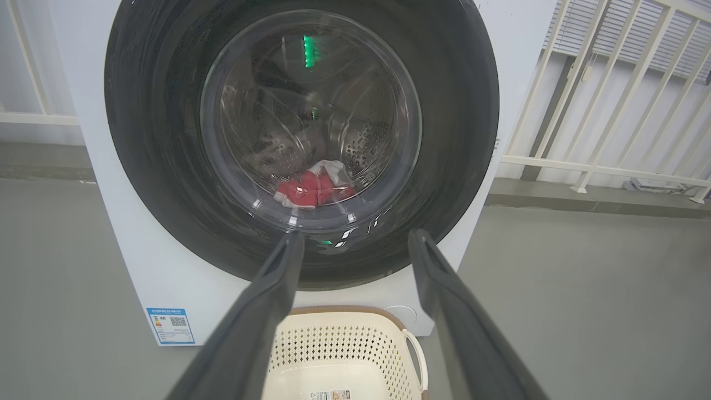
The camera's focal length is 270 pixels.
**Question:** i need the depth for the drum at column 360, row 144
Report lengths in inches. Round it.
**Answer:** Depth: 19 in.

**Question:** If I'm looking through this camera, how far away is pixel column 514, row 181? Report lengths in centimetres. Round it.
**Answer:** The camera is 169 cm from pixel column 514, row 181.

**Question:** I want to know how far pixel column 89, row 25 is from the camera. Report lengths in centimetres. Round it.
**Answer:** I'd say 28 cm.

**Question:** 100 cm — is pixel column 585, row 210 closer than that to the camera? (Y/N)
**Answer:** N

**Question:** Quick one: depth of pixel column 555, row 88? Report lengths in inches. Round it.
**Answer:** Somewhere near 57 in.

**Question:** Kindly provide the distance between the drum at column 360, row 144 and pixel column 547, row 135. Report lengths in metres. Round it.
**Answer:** 1.51 m

